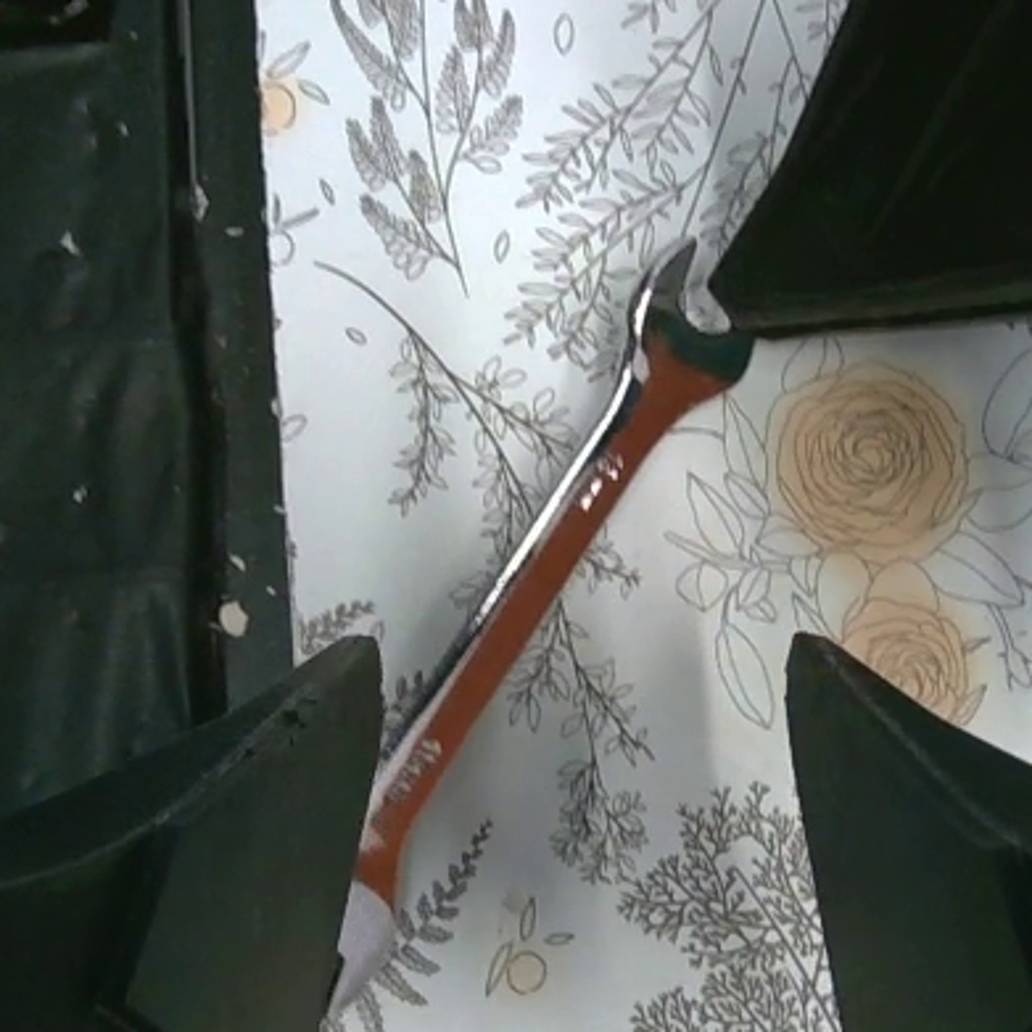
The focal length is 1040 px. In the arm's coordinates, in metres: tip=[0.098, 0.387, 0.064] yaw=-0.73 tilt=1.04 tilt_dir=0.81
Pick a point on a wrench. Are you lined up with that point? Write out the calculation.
Wrench: at (677, 365)
Spot straight below the gripper: (574, 671)
Offset right in the picture: about 0.019 m
Offset up in the picture: about 0.058 m
Picture right, in the arm's axes = (cos(yaw), sin(yaw)) = (cos(-0.73), sin(-0.73)) = (0.745, -0.667)
Picture up, in the arm's axes = (-sin(yaw), cos(yaw)) = (0.667, 0.745)
Move = offset right * picture right + offset up * picture up = 0.019 * (0.745, -0.667) + 0.058 * (0.667, 0.745) = (0.053, 0.031) m
Target = tip + move = (0.098, 0.387) + (0.053, 0.031) = (0.151, 0.418) m
Length of the move = sqrt(0.053^2 + 0.031^2) = 0.061 m
Lined up (within 0.02 m)? 0.061 >= 0.02, so no
